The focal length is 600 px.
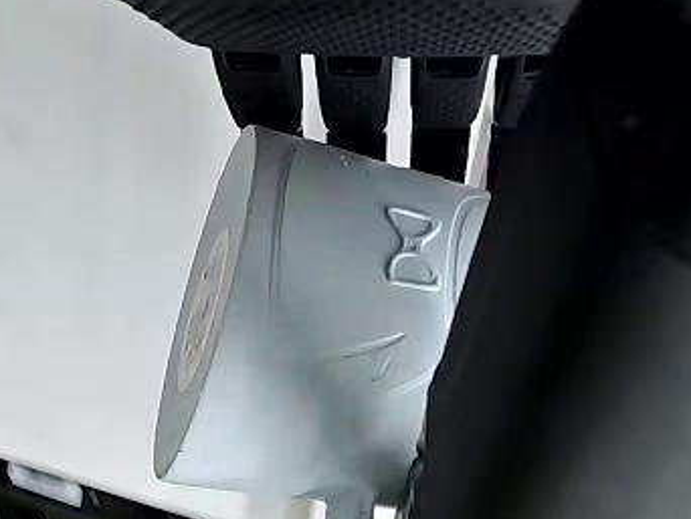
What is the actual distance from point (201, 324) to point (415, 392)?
40 millimetres

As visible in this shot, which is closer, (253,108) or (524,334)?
(524,334)

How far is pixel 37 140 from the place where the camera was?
0.412 metres

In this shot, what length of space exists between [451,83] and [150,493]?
40.0 cm

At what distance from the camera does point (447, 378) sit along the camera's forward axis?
6.4 centimetres

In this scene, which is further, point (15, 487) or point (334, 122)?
point (15, 487)

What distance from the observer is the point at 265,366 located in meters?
0.098

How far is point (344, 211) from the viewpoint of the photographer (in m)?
0.107

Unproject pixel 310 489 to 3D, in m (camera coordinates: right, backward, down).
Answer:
(-0.005, -0.104, 0.038)

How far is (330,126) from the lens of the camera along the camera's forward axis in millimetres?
139

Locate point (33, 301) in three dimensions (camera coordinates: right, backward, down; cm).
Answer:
(-21.0, -43.5, 2.8)

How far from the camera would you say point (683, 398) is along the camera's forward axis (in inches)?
1.76

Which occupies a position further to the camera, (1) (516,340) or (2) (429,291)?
(2) (429,291)

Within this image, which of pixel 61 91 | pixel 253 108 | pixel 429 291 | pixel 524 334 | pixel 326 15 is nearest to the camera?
pixel 524 334

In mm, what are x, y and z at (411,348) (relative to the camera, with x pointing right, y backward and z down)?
(11, -102, 15)

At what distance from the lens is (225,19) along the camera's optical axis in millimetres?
83

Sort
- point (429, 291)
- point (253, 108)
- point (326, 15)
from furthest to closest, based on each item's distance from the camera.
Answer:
point (253, 108), point (429, 291), point (326, 15)

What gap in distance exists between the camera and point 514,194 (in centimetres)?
5.2

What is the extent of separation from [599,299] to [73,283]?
42.6cm

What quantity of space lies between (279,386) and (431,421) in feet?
0.120

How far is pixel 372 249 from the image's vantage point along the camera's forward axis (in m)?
0.105

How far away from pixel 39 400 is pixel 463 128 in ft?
1.358
